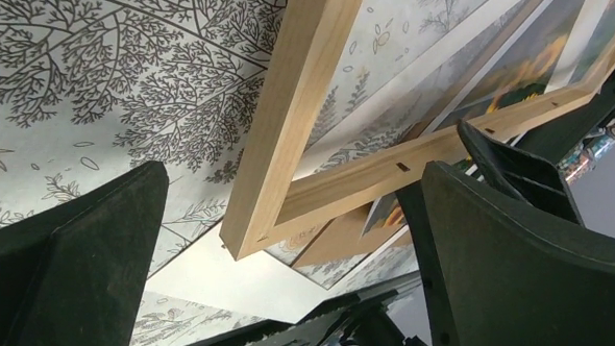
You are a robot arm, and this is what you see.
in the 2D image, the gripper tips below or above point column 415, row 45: Below.
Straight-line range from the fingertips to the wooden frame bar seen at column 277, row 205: 0.039 meters.
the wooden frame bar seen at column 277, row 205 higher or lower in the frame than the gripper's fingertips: Lower.
